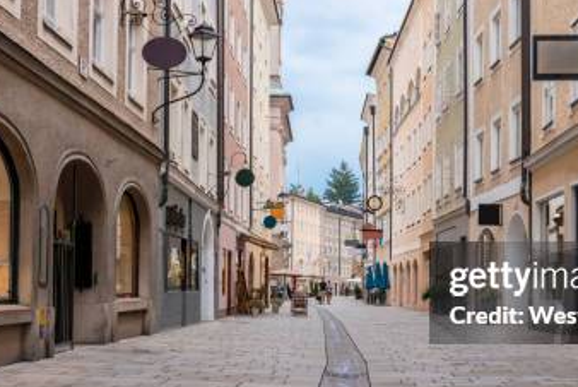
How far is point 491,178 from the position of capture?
1170 inches

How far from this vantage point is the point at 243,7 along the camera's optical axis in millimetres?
44662

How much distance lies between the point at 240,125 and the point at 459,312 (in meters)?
18.7

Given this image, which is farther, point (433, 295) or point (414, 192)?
point (414, 192)

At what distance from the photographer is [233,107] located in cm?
3939

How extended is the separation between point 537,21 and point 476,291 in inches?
341

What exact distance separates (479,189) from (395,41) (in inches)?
1185

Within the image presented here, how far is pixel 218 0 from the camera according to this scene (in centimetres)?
3413

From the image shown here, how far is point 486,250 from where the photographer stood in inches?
1168

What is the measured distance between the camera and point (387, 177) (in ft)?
221

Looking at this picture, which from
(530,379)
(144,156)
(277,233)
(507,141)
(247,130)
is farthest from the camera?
(277,233)

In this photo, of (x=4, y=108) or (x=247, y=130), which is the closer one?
(x=4, y=108)

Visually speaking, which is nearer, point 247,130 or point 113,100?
point 113,100

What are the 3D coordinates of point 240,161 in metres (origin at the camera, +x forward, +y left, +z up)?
(40.04, 1.85, 1.21)

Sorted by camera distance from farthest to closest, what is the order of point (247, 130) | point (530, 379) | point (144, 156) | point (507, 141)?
point (247, 130) → point (507, 141) → point (144, 156) → point (530, 379)

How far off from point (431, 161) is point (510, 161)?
17693mm

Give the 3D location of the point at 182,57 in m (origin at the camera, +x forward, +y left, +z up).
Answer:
(18.66, 1.89, 2.41)

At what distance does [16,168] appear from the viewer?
13.4 metres

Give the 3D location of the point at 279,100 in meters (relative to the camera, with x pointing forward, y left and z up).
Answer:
(75.00, 0.67, 6.66)

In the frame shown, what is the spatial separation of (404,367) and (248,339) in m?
7.07

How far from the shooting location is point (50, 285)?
1419cm

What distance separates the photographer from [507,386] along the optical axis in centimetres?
1104

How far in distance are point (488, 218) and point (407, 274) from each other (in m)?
26.3
